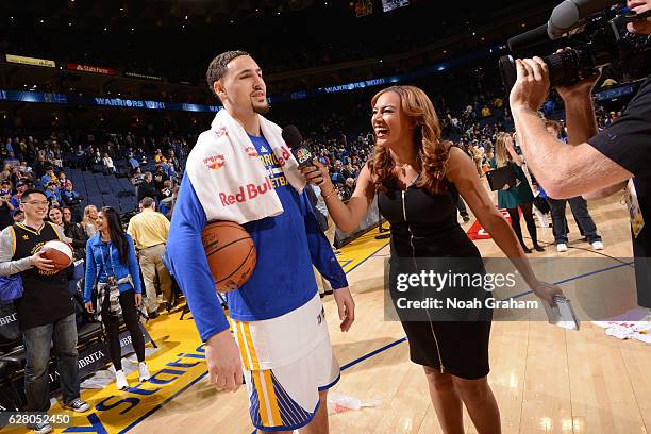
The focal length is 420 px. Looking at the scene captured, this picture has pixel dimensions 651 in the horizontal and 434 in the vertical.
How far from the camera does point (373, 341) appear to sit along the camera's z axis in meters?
4.16

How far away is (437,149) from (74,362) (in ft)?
12.7

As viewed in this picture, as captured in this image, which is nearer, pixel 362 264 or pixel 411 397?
pixel 411 397

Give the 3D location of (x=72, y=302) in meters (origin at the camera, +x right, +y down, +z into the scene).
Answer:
(-2.37, 0.80, 3.93)

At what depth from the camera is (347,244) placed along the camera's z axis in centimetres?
955

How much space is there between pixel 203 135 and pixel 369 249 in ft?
23.5

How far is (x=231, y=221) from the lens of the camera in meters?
1.61

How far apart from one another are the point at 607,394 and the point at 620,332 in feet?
3.15

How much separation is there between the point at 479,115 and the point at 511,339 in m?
25.1

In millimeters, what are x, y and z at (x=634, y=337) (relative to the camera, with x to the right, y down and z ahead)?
(2420, 946, 3279)

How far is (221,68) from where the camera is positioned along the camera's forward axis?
1738 millimetres

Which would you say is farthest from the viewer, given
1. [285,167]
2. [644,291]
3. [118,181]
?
[118,181]

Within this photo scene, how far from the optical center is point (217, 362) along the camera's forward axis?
1370 millimetres

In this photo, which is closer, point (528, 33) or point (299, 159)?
point (528, 33)

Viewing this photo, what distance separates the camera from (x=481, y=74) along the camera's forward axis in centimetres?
2941

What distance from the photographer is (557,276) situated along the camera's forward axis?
498 centimetres

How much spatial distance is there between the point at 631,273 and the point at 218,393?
14.8 ft

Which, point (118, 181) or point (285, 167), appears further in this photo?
point (118, 181)

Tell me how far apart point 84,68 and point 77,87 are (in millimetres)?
2467

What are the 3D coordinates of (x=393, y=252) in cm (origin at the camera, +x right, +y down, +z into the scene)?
(35, 18, 214)

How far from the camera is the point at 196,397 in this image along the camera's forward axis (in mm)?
3662

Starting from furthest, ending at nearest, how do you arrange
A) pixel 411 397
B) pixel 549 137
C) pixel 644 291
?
1. pixel 411 397
2. pixel 644 291
3. pixel 549 137

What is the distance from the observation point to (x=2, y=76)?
1983 centimetres
